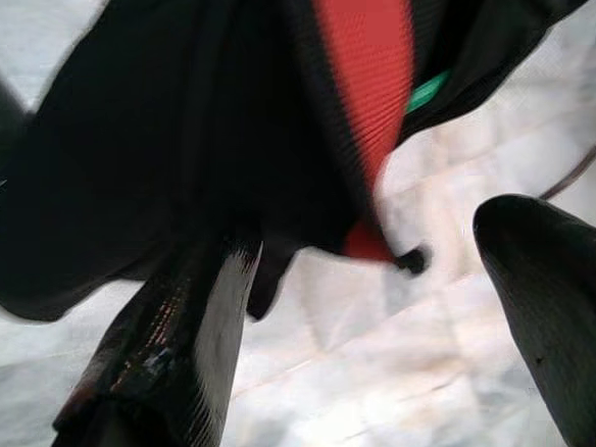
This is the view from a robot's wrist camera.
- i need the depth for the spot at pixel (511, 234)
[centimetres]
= 8.6
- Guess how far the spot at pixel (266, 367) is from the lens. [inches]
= 32.9
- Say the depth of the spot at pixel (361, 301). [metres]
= 0.892
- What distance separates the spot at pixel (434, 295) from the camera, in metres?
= 0.945
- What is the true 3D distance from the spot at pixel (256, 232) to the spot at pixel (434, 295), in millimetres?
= 921
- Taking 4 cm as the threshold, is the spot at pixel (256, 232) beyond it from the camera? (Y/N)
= Y
